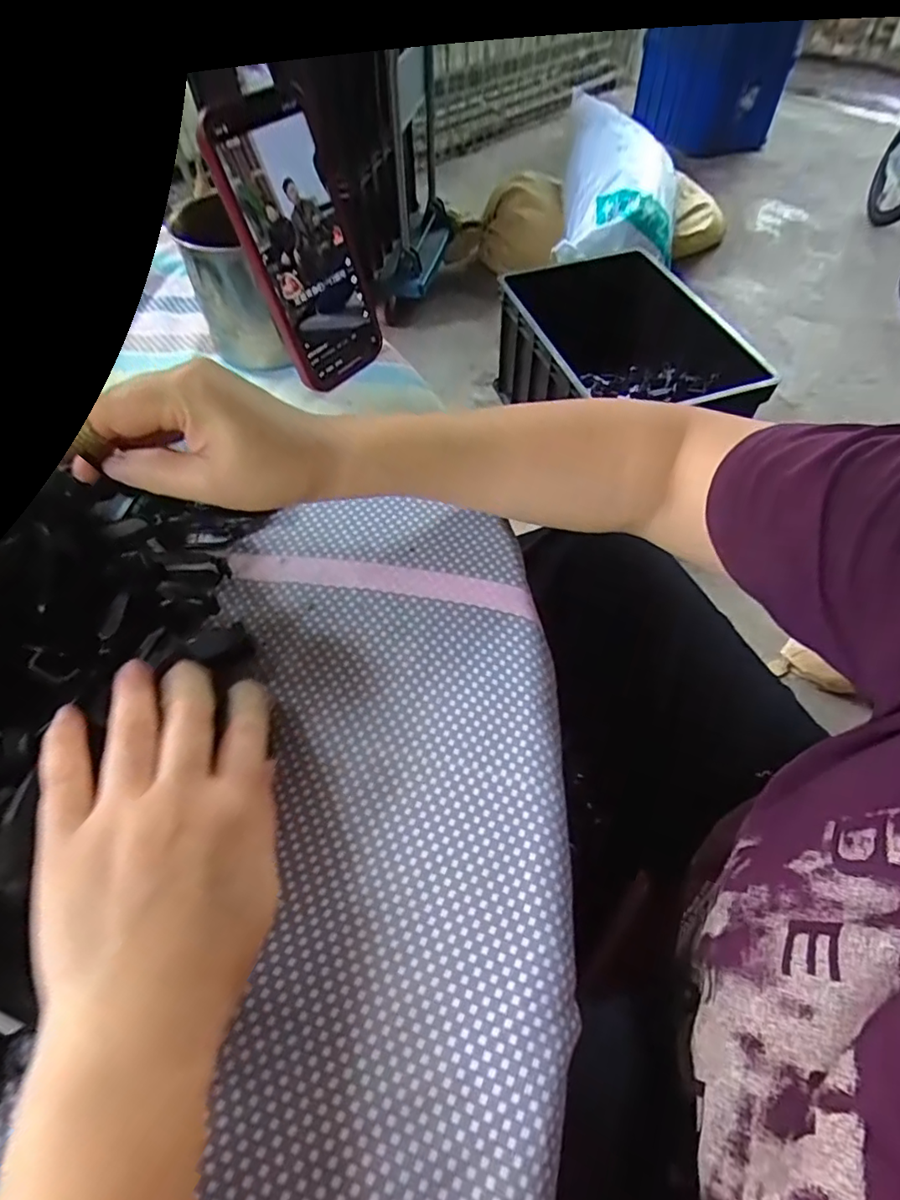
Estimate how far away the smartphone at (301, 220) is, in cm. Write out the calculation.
Opposite edges: (239, 97), (353, 377)
Physical size parallel to the image plane ~ 19.8 cm
Size in pixels = sqrt((353 - 239)**2 + (377 - 97)**2) = 302 px
Focal length ~ 570 px
Depth = focal length * physical size / size in pixels = 570 * 19.8 / 302 = 37.4 cm
